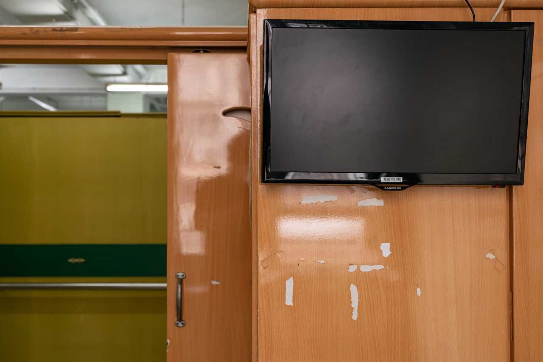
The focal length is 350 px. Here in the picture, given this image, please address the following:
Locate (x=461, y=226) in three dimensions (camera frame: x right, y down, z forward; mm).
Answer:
(562, 134, 1038)

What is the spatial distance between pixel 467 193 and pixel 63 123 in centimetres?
262

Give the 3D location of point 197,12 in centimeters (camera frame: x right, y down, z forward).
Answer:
(-61, -141, 292)

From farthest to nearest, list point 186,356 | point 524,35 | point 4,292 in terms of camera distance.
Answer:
point 4,292
point 186,356
point 524,35

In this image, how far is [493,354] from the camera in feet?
3.39

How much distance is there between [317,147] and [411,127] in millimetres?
269

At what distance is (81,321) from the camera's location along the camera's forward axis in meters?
2.54

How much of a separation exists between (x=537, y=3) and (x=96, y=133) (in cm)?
258

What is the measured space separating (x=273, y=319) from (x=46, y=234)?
2.23 m

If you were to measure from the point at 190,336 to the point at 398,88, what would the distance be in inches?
49.6

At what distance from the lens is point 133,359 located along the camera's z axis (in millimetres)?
2555

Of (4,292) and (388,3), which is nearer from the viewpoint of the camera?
(388,3)

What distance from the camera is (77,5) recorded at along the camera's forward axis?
2973 millimetres

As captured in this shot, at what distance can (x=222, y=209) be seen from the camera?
151cm

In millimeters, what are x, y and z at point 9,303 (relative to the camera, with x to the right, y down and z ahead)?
(-1907, 888, 2547)

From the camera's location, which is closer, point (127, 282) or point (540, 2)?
point (540, 2)

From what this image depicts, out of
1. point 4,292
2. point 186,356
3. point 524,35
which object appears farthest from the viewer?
point 4,292

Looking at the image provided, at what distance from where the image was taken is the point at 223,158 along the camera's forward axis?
1.52 m

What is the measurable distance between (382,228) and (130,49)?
4.31ft

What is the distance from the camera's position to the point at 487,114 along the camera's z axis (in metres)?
0.98

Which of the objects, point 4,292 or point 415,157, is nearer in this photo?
point 415,157

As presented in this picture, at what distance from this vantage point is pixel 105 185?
256cm

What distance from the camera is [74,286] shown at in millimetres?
2320
